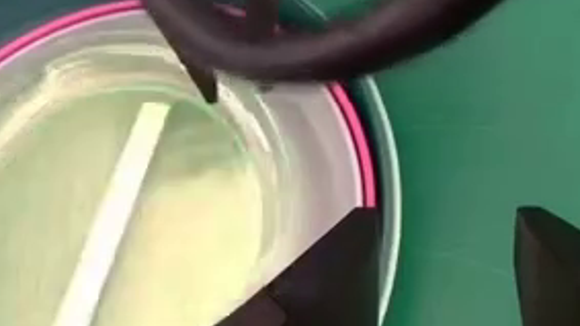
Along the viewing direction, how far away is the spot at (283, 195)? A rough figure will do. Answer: 0.25 m
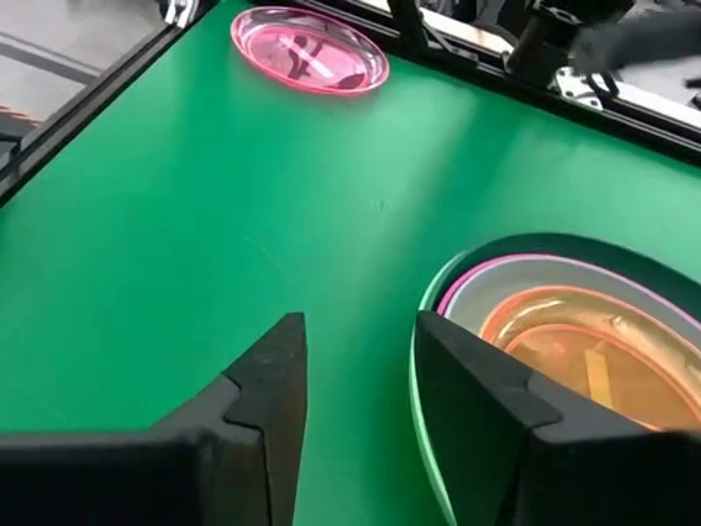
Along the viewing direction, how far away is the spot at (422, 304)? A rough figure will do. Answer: 0.24 m
